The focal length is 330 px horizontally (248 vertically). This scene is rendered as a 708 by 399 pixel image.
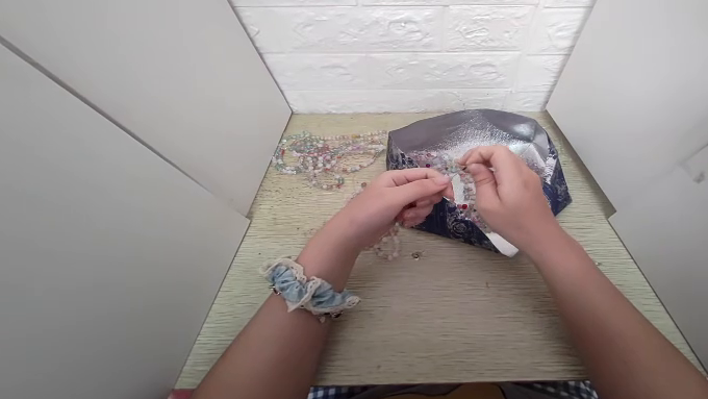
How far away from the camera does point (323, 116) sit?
508 millimetres

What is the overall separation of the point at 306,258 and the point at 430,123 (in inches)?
9.62

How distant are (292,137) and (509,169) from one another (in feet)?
1.053

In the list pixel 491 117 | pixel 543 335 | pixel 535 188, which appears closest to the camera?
pixel 535 188

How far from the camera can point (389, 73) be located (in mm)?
406

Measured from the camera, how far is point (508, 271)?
0.333 meters

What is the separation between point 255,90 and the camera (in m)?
0.663

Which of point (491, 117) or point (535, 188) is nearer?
point (535, 188)

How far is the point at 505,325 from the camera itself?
30.9 cm

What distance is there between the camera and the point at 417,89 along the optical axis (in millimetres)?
430

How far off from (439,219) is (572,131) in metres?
0.227

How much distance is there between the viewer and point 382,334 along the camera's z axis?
12.89 inches

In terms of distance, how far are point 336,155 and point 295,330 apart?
25.4cm

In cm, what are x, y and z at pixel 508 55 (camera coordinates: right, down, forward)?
(18.9, -23.4, 35.1)

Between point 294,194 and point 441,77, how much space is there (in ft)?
0.896

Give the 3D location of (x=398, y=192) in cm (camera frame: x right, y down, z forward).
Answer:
(3.4, -0.7, 26.3)

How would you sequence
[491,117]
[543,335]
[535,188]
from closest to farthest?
1. [535,188]
2. [543,335]
3. [491,117]

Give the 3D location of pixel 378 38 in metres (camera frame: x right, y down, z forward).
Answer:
(0.023, -0.248, 0.351)

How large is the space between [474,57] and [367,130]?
0.199m

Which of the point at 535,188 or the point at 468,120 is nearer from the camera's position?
the point at 535,188

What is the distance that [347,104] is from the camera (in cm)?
48.5

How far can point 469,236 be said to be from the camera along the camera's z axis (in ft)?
1.104

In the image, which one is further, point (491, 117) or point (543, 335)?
point (491, 117)
